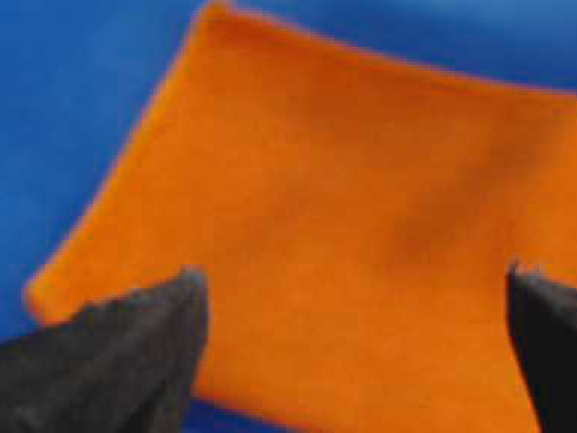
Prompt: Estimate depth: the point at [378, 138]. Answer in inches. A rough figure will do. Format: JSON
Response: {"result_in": 13}

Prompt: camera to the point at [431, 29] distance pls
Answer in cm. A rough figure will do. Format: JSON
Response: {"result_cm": 36}

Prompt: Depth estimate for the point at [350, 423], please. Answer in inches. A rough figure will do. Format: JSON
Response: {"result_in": 11}

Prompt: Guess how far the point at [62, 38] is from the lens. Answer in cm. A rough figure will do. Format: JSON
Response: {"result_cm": 37}

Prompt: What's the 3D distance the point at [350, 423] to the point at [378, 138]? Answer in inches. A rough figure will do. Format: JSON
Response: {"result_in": 4}

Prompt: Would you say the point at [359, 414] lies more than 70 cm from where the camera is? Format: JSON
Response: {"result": false}

